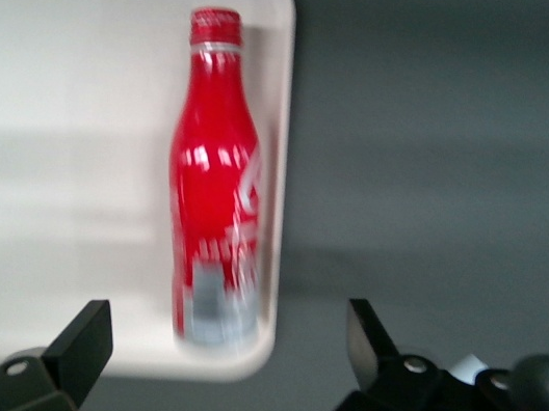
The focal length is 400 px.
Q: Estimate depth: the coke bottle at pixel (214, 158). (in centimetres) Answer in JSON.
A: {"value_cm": 21.2}
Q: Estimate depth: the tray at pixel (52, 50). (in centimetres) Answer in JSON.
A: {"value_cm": 24.3}
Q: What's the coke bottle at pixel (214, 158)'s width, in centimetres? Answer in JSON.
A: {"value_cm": 5.0}
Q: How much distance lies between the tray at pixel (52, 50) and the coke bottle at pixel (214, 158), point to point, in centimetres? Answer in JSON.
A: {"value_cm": 12.6}
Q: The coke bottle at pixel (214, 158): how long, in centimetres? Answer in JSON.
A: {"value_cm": 18.9}
